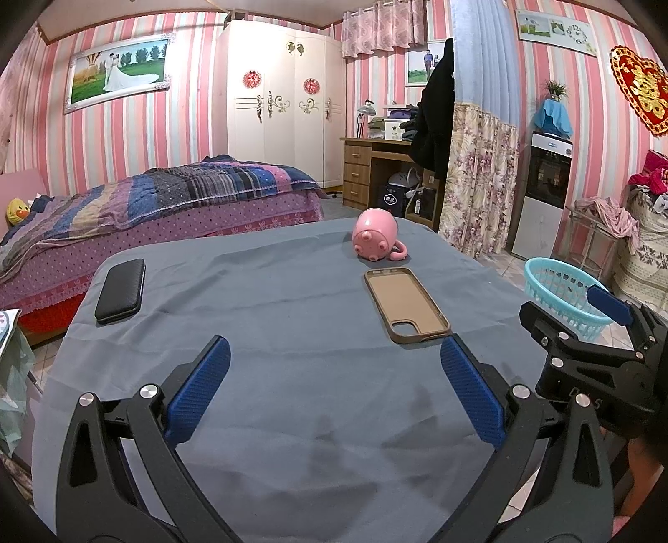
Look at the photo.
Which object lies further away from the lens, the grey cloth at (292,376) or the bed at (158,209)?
bed

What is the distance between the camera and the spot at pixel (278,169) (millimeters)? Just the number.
1316

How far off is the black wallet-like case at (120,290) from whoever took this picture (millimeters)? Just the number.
292

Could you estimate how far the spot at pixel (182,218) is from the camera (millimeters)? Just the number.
985

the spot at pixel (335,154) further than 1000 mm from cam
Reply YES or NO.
YES

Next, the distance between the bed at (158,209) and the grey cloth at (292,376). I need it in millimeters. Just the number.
1053

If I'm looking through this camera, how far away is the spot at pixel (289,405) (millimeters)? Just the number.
193

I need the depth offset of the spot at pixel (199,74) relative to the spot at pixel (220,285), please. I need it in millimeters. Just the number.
1713

